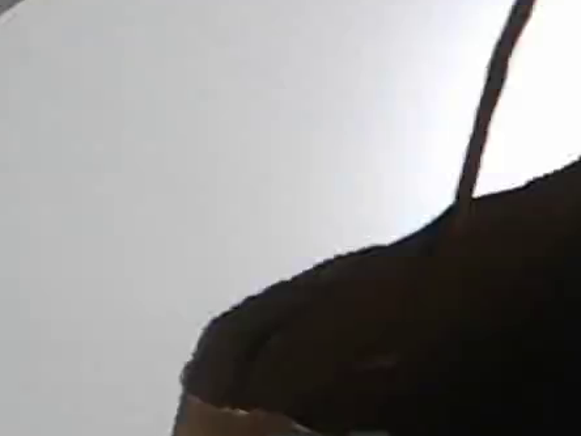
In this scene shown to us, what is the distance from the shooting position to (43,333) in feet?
1.67

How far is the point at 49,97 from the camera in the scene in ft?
1.94

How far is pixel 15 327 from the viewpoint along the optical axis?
50.9cm

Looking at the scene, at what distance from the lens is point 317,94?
2.011 ft

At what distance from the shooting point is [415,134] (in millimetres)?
602

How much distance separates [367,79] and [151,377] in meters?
0.21

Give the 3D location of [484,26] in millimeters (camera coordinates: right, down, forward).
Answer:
(109, -107, 659)

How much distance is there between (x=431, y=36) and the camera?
2.131 feet

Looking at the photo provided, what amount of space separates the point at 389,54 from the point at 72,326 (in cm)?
23.6

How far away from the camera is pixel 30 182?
55.8 cm

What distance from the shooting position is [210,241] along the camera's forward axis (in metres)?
0.55

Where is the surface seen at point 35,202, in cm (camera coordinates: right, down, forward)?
(-11.8, -0.7, 55.0)

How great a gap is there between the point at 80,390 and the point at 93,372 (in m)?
0.01

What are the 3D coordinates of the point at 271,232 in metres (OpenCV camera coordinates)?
(-0.009, 0.007, 0.553)

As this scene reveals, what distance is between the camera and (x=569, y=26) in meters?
0.67
